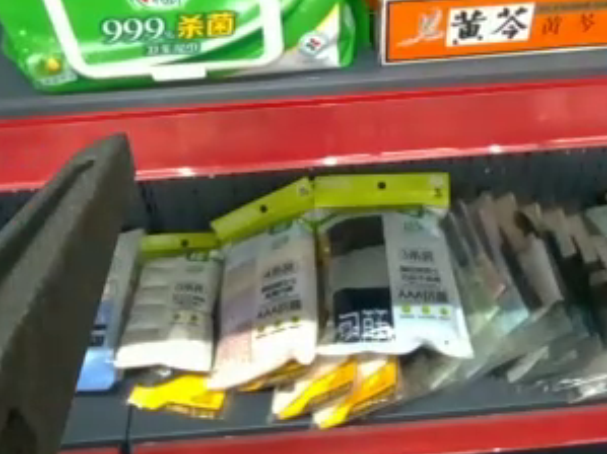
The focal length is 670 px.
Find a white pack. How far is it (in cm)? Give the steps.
Position in the image: (167, 339)
Edge pixels: (132, 297), (215, 305)
Size in the image = √((215 - 132)² + (305 - 297)²) = 83 px
True size ≈ 8.9 cm
Depth = focal length · true size / size in the image = 670 · 8.9 / 83 = 71.8 cm
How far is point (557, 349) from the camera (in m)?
0.855
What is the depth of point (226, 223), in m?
0.776
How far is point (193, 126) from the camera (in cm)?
38.5
